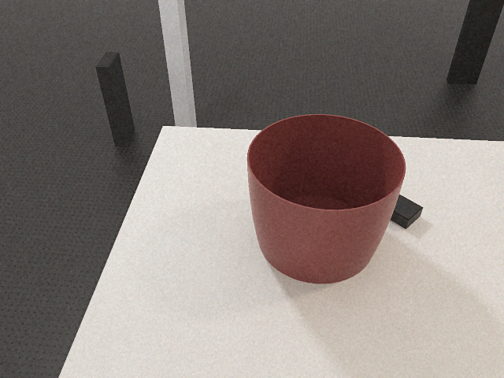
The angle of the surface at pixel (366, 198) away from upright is 8°.
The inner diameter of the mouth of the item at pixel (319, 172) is 135mm.
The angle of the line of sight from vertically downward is 49°.
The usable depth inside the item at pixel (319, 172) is 99mm.
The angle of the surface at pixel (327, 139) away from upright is 3°.
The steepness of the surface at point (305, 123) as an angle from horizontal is 89°.
